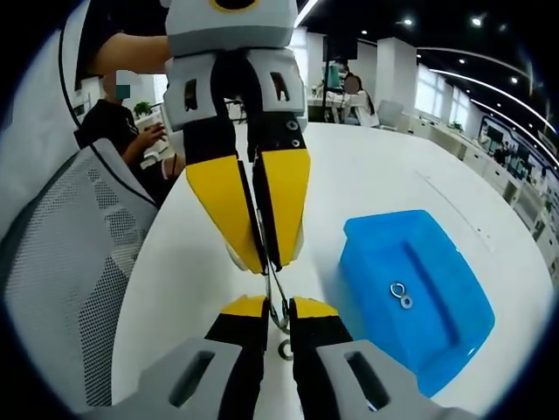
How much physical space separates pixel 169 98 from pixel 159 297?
17.7 cm

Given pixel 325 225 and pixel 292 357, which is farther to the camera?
pixel 325 225

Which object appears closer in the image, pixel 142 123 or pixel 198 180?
pixel 198 180

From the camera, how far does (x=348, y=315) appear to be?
14.2cm

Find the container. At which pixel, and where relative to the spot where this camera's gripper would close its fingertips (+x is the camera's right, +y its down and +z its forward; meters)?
(428, 280), offset (0.167, 0.015, 0.029)

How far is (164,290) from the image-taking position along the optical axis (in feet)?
0.50

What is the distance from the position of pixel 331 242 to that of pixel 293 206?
0.15 meters

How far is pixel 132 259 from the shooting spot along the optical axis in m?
0.21

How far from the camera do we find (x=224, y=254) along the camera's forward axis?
196 millimetres

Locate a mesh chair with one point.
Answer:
(79,262)

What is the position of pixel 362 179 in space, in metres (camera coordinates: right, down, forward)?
(0.158, -0.067, 0.331)

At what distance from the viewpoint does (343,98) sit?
1.81m

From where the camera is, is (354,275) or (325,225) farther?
(325,225)

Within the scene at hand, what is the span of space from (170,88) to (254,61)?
51 millimetres

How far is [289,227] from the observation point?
0.07 m

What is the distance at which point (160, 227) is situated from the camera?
223mm

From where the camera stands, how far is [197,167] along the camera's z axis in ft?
0.21

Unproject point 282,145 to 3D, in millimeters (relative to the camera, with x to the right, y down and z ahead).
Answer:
(1, -29, 73)

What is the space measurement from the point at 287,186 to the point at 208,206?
0.03 meters
